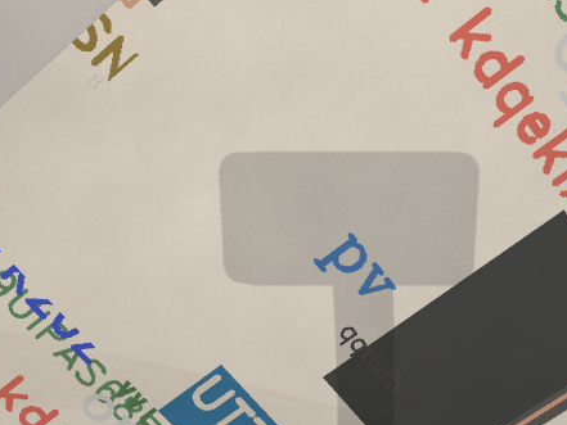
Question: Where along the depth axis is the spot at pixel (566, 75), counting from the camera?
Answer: Depth: 159mm.

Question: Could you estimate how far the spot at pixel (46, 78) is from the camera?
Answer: Its depth is about 152mm.

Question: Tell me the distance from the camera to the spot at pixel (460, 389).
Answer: It's about 184mm away.

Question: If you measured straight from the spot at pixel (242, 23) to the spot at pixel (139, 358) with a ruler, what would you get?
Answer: roughly 93mm

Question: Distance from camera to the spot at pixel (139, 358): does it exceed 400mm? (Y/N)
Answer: N

